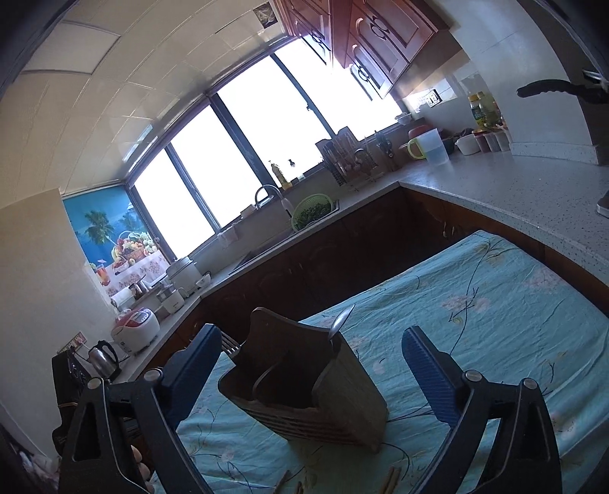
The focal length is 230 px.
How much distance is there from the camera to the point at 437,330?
0.289m

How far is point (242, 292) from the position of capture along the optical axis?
1410 millimetres

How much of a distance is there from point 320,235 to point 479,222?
33.80 inches

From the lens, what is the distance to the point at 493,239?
0.351m

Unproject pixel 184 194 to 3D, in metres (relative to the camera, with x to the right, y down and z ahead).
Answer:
(-1.215, -0.641, 1.977)

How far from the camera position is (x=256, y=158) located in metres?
1.798

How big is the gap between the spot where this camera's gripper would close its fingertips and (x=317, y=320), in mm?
385

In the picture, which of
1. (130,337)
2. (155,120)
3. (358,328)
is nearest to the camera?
(358,328)

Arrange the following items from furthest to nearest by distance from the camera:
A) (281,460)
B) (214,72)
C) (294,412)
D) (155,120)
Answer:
(155,120) → (214,72) → (281,460) → (294,412)

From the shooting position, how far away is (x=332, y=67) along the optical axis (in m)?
1.300

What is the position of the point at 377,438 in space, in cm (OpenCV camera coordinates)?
(7.2, 19.0, 18.9)

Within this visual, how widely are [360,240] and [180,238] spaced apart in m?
1.864

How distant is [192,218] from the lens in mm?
2065

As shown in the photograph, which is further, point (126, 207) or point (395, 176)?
point (126, 207)

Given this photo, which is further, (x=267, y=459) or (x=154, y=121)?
(x=154, y=121)

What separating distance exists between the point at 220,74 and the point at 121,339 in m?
2.158

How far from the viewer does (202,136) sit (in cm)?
176.9

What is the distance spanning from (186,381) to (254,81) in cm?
220.2

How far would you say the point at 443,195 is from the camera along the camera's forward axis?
0.590 metres

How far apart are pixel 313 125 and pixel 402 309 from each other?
5.718ft

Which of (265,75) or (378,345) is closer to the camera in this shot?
(378,345)

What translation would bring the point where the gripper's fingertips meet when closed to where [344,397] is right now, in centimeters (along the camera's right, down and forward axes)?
(2.8, 7.7, 4.1)

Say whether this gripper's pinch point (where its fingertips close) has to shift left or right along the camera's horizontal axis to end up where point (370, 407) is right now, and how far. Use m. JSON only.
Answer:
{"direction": "right", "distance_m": 0.060}

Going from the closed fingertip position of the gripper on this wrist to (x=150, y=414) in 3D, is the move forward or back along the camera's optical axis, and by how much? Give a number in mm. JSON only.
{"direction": "back", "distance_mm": 82}

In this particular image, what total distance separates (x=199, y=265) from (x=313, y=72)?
6.586 feet

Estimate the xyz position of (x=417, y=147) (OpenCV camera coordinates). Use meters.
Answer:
(0.511, -0.534, 0.931)

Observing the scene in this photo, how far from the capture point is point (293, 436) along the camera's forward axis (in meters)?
0.232
